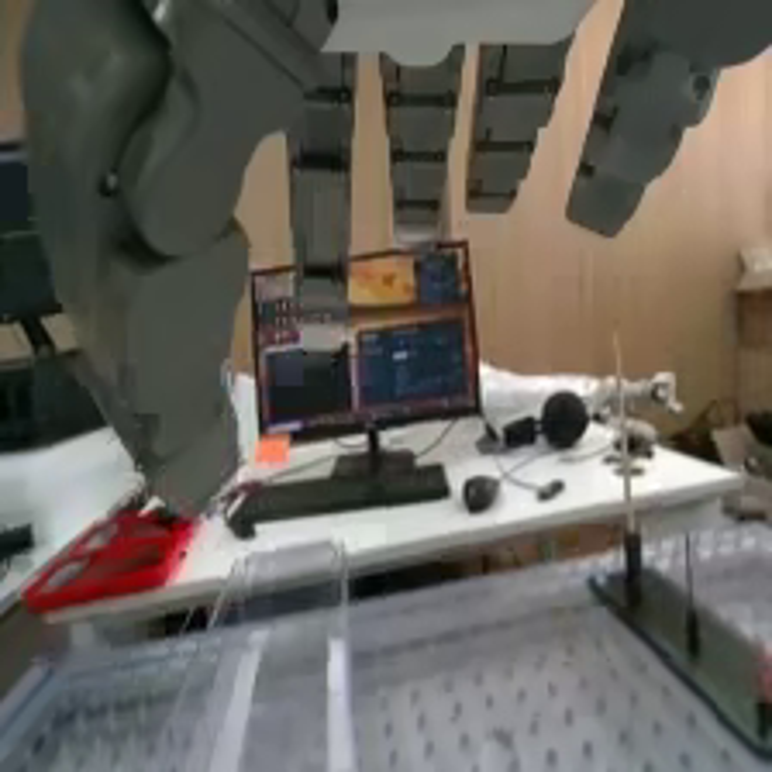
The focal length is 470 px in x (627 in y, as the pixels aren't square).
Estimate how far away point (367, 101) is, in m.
2.604
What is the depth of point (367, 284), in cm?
112.1
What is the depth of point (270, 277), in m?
1.125
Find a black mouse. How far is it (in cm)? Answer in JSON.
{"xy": [480, 494], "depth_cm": 83.8}
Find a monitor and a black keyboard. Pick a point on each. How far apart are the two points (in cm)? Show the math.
Monitor: at (408, 342), depth ≈ 111.2 cm
Black keyboard: at (422, 484), depth ≈ 94.8 cm
Gap in the image plane ≈ 22.5 cm
Depth gap = 111.2 - 94.8 = 16.4 cm
Straight-line distance = √(gap in the image plane² + depth gap²) = √(22.5² + 16.4²) = 27.8 cm
